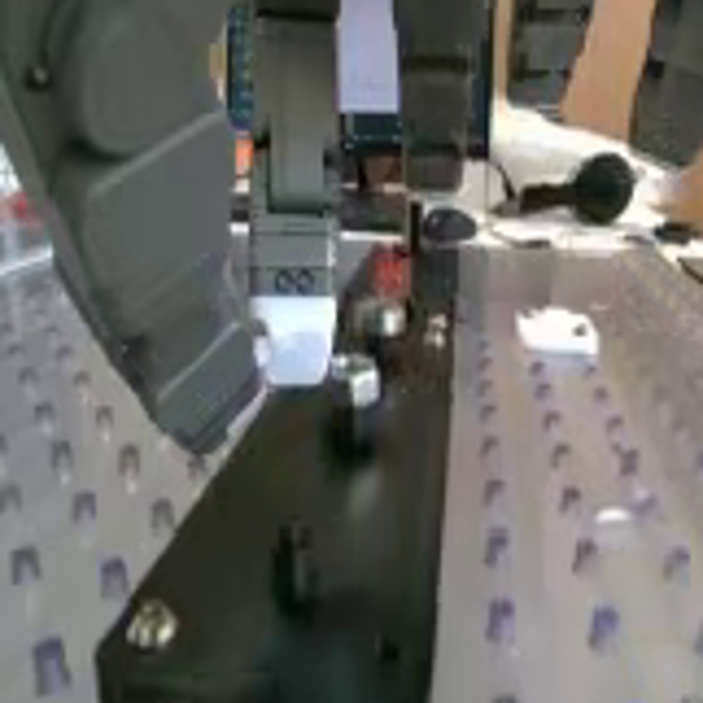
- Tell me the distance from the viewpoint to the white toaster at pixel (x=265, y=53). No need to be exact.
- not in view
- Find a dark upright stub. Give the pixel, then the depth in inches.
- (x=294, y=565), 5 in
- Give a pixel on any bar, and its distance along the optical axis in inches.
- (x=351, y=674), 5 in
